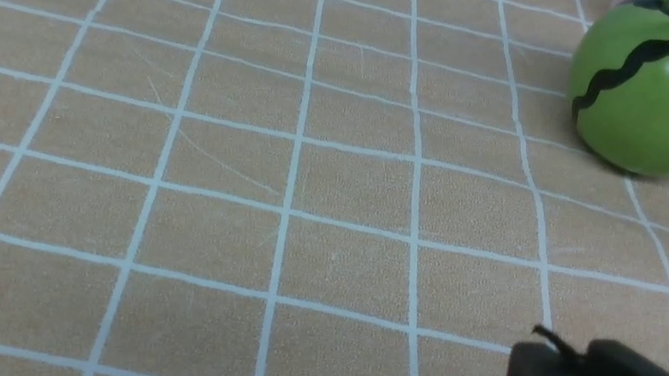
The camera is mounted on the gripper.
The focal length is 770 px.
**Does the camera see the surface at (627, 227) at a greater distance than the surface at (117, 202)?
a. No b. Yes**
b. Yes

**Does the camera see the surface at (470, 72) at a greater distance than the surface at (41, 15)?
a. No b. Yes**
b. Yes

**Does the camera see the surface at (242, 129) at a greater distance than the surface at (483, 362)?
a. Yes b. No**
a. Yes

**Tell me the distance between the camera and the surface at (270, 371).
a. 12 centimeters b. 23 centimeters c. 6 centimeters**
b. 23 centimeters

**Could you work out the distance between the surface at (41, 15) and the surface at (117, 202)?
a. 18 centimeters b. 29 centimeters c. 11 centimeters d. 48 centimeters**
c. 11 centimeters

